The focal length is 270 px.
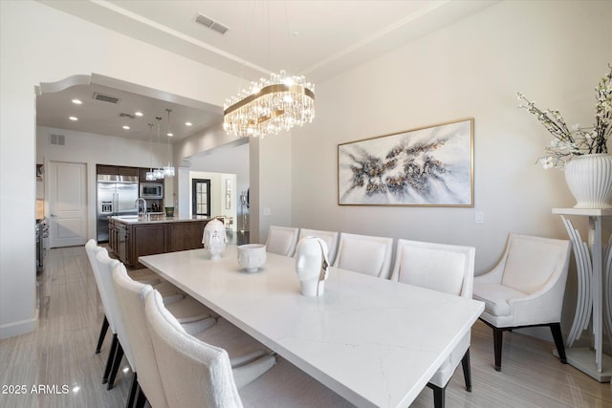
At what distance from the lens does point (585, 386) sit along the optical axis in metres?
1.76

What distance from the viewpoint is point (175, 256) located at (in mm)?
2549

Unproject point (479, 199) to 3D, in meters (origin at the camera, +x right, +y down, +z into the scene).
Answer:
(1.71, -0.05, 2.69)

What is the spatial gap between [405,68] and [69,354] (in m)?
4.29

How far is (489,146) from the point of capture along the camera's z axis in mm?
2623

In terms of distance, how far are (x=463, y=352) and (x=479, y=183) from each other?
1789 millimetres

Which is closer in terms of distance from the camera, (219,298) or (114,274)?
(114,274)

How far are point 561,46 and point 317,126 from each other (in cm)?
277

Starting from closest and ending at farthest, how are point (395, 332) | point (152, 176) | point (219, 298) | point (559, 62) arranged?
point (395, 332) → point (219, 298) → point (559, 62) → point (152, 176)

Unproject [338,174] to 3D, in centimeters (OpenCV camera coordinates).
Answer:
(47, -43, 392)

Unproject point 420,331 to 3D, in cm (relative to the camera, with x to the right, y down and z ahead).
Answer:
(45, 50, 107)

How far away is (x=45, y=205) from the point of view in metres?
6.71

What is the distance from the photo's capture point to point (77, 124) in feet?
21.2

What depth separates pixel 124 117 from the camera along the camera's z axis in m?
5.87

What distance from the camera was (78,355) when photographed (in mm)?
2168

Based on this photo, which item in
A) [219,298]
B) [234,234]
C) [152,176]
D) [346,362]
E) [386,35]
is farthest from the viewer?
[234,234]

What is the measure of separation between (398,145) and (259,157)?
2122 millimetres

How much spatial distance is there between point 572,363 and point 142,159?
9.54 m

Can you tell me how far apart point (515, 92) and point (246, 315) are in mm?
2944

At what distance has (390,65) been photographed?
3352 millimetres

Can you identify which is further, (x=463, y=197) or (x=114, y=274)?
(x=463, y=197)

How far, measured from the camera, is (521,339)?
2.40 m
